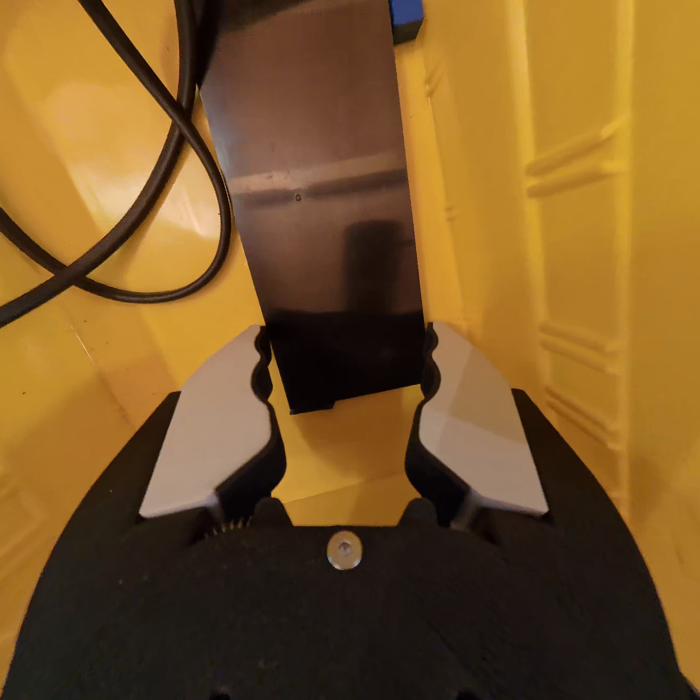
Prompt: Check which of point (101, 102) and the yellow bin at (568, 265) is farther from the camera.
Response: point (101, 102)

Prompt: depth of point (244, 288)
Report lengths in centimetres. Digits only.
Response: 13.8

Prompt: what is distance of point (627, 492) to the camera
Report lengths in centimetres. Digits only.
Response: 8.2

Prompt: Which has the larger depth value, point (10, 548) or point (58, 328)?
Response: point (58, 328)

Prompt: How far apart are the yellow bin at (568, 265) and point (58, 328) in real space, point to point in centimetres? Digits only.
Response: 19.9

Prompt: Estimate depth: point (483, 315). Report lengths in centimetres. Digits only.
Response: 12.8

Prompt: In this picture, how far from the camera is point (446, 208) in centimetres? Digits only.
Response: 12.9

